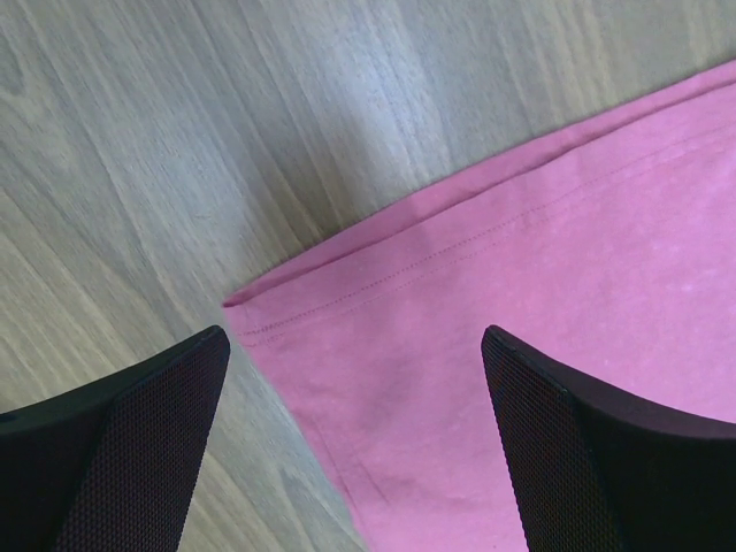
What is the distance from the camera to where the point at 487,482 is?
222mm

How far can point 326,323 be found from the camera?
192mm

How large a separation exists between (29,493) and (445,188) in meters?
0.15

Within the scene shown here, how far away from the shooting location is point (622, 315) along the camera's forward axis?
20.0cm

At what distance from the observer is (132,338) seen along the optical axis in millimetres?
188

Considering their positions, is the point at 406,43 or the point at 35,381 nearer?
the point at 406,43

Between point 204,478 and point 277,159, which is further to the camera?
point 204,478

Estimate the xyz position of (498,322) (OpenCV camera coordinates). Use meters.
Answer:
(0.056, 0.018, 0.197)

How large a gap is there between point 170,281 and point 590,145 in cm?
17.6

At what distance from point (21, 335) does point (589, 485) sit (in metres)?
0.21

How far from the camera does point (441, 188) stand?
0.18 metres

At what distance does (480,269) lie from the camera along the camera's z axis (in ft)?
0.62

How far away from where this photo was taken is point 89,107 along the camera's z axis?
161mm

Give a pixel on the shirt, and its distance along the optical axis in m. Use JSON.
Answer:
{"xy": [431, 345], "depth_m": 0.198}

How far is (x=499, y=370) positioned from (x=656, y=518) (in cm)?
7.1

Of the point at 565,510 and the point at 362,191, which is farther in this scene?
the point at 362,191

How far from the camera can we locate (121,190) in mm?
170

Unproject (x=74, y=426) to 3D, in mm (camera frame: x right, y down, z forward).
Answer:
(-50, 24, 74)
